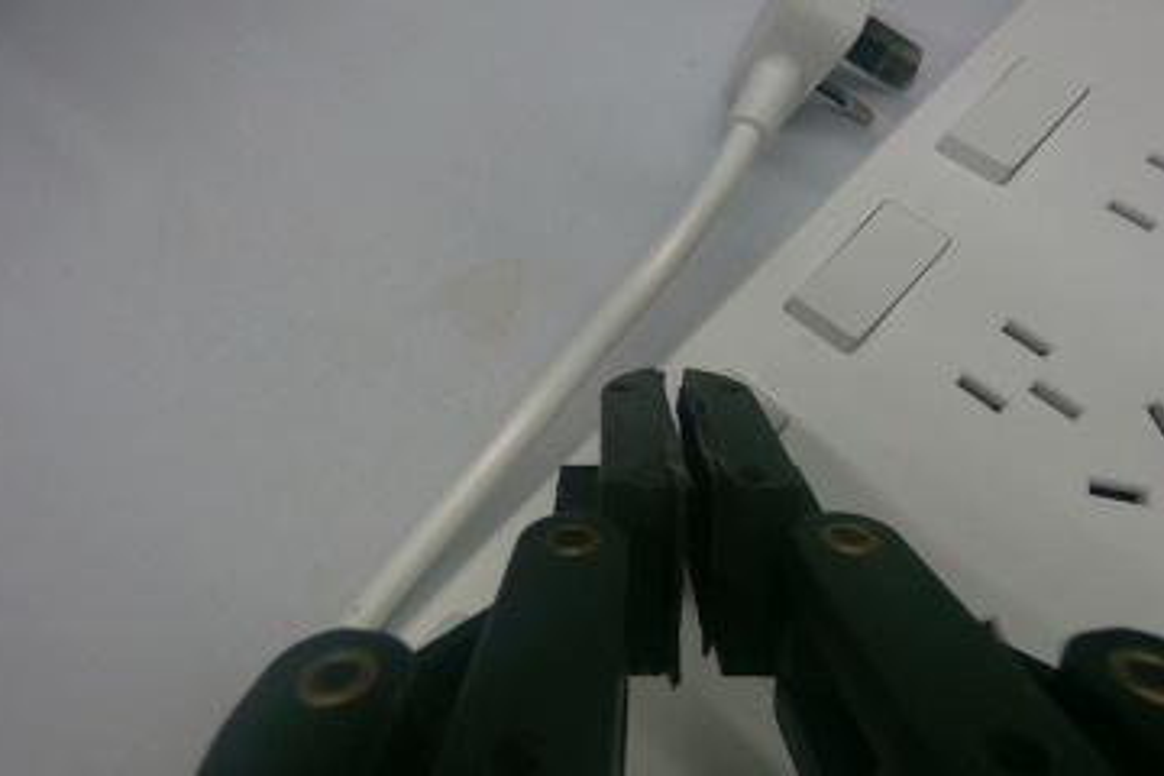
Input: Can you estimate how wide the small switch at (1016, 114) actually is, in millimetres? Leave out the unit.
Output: 14
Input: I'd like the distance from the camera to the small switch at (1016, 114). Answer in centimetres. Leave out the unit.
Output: 13.0
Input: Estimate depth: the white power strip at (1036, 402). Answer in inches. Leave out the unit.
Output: 4.4
